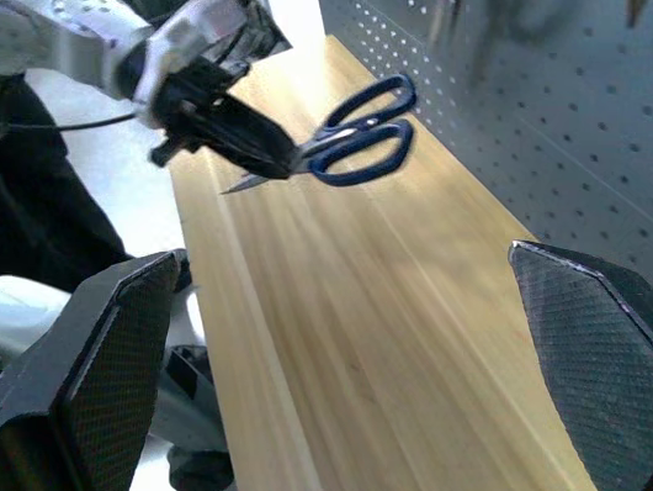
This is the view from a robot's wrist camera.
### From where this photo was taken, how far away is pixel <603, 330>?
3.0 inches

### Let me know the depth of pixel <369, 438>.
12.6 inches

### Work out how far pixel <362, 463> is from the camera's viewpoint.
12.2 inches

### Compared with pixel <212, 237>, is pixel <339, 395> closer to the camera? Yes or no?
Yes

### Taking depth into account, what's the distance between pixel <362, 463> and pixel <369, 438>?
0.6 inches

